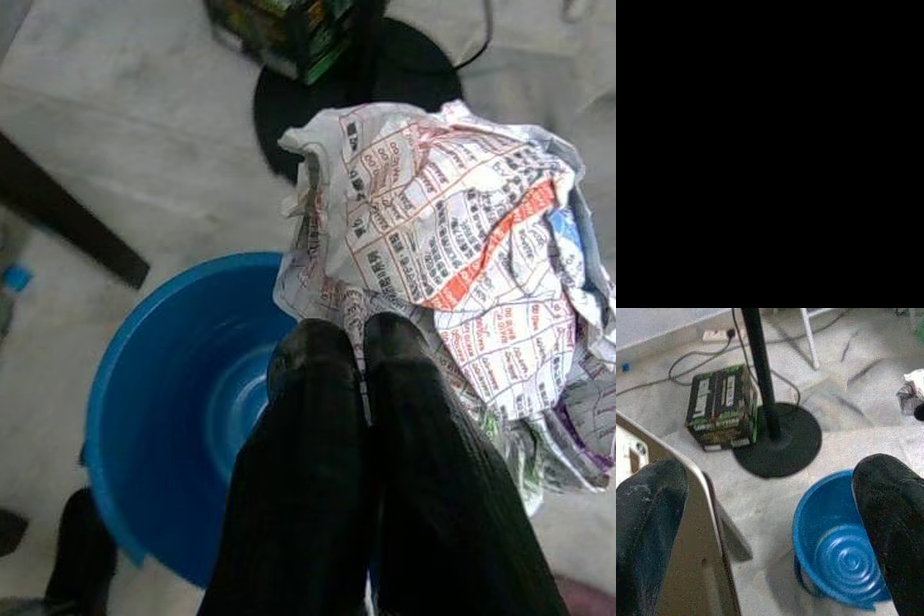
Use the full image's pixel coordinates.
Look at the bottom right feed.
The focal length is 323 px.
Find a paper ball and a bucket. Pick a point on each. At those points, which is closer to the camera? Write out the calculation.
Paper ball: pixel (918, 391), depth ≈ 32.8 cm
Bucket: pixel (842, 542), depth ≈ 83.6 cm
Comparison: 32.8 < 83.6
Answer: paper ball
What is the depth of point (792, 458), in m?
0.963
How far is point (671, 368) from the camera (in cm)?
127.1
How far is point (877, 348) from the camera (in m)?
1.135
